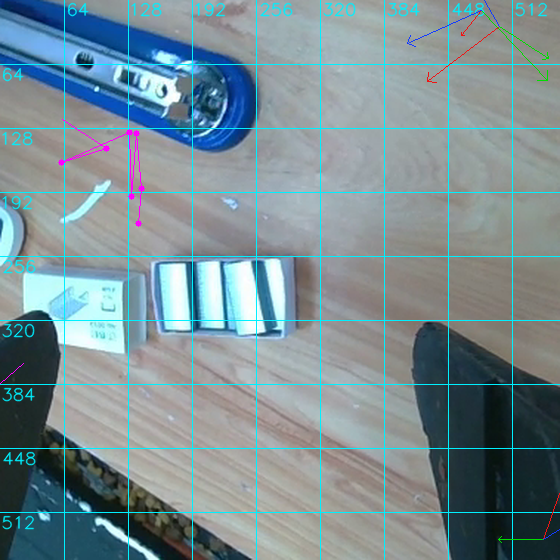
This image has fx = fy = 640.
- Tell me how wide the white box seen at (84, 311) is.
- approximately 1.3 inches
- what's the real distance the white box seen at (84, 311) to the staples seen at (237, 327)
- approximately 2.7 inches
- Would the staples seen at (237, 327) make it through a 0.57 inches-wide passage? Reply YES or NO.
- NO
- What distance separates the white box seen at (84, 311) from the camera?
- approximately 10.4 inches
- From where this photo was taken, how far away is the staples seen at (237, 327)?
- approximately 9.4 inches
